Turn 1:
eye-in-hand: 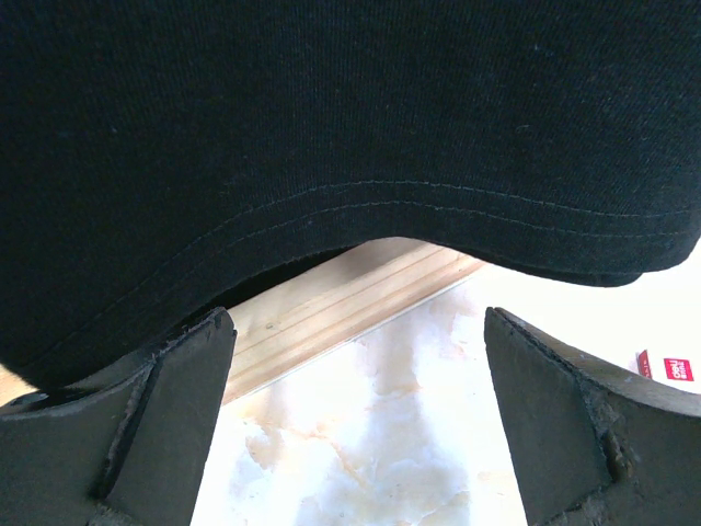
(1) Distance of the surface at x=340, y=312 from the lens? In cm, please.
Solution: 20.6
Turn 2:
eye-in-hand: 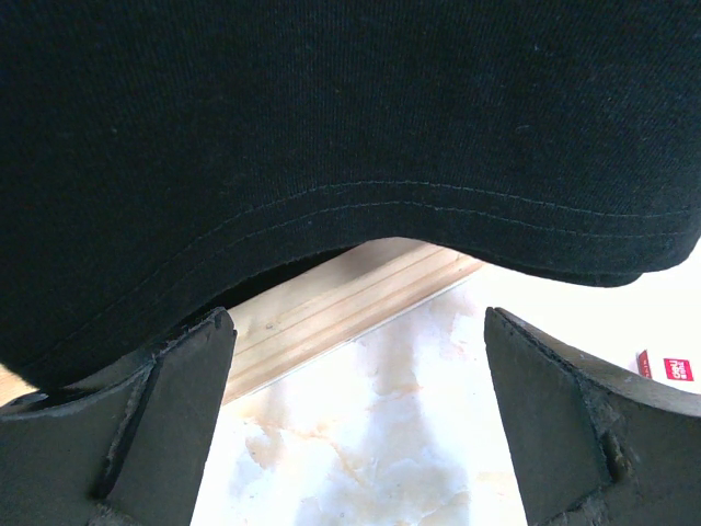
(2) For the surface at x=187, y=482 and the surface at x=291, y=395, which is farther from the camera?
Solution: surface at x=291, y=395
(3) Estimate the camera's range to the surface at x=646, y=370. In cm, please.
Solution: 19.5
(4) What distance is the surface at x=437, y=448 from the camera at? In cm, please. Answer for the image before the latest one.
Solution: 19.4
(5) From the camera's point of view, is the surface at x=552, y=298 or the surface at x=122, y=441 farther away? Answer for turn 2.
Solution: surface at x=552, y=298
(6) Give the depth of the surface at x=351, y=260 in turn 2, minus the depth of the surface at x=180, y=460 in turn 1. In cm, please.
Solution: 8.6
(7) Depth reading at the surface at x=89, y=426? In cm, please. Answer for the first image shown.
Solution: 7.1
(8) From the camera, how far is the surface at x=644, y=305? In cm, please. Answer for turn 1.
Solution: 22.1
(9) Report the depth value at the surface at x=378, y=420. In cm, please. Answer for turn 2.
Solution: 20.5
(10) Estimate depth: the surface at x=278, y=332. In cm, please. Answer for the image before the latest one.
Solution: 19.2
